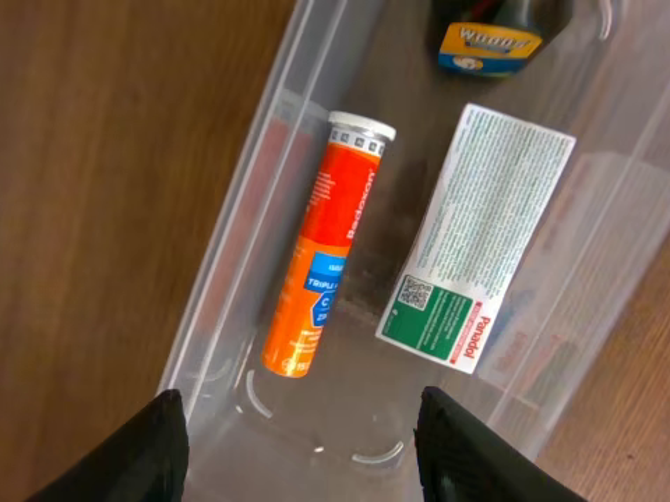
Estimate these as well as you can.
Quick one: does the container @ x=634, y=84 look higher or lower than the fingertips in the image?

Higher.

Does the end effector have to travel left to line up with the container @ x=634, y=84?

No.

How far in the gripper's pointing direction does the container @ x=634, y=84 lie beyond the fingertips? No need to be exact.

16 cm.

